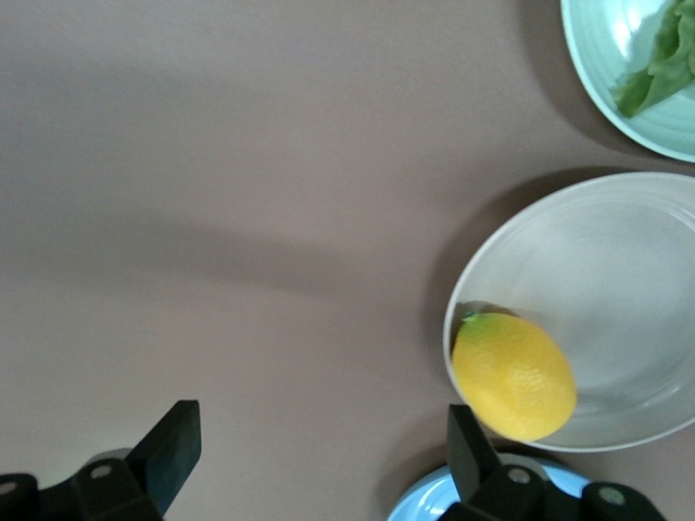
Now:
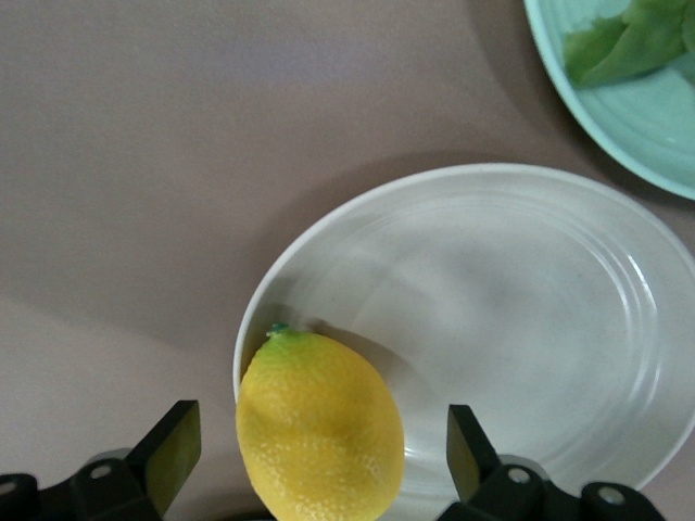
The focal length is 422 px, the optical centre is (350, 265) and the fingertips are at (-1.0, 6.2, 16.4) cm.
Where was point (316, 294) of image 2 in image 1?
[482, 287]
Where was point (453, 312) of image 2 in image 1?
[577, 276]
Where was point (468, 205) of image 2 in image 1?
[573, 205]
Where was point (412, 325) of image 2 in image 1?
[550, 292]
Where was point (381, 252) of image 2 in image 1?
[520, 250]
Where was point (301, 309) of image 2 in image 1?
[475, 300]
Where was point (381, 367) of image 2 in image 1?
[535, 325]
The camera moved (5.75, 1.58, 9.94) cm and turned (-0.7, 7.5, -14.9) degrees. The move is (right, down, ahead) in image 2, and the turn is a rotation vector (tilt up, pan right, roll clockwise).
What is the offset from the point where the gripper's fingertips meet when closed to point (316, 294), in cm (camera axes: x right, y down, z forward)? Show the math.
In image 1: (482, 287)
Lens distortion: small
With the camera's turn undone = (482, 287) rotated by (0.7, -7.5, 14.9) degrees = (415, 306)
Shift in x = 415 - 316 = 99 px
Pixels from centre = 415 - 350 = 65 px
Depth = (focal length · move right - pixels from centre · move ahead) / shift = (422 · 5.75 - 65 · 9.94) / 99 = (2426.5 - 646.1) / 99 = 1780.4 / 99 = 18.0 cm
Right of the camera = (x - centre x) · depth / focal length = (316 - 350) · 18.0 / 422 = -1.5 cm
Down from the camera = (y - centre y) · depth / focal length = (294 - 265) · 18.0 / 422 = 1.2 cm
From the fingertips = (right, down, depth) - fingertips = (-1.5, 1.2, 18.0) - (-1.0, 6.2, 16.4) = (-0.5, -5.0, 1.6) cm
If I closed now, would that point be between the fingertips? no
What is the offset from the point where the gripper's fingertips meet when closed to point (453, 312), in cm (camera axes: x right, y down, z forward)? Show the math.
In image 1: (577, 276)
Lens distortion: small
With the camera's turn undone = (577, 276) rotated by (0.7, -7.5, 14.9) degrees = (501, 318)
Shift in x = 501 - 453 = 48 px
Pixels from centre = 501 - 350 = 151 px
Depth = (focal length · move right - pixels from centre · move ahead) / shift = (422 · 5.75 - 151 · 9.94) / 48 = (2426.5 - 1500.94) / 48 = 925.56 / 48 = 19.3 cm
Right of the camera = (x - centre x) · depth / focal length = (453 - 350) · 19.3 / 422 = 4.7 cm
Down from the camera = (y - centre y) · depth / focal length = (312 - 265) · 19.3 / 422 = 2.1 cm
From the fingertips = (right, down, depth) - fingertips = (4.7, 2.1, 19.3) - (-1.0, 6.2, 16.4) = (5.7, -4.1, 2.9) cm
If I closed now, would that point be between the fingertips? no
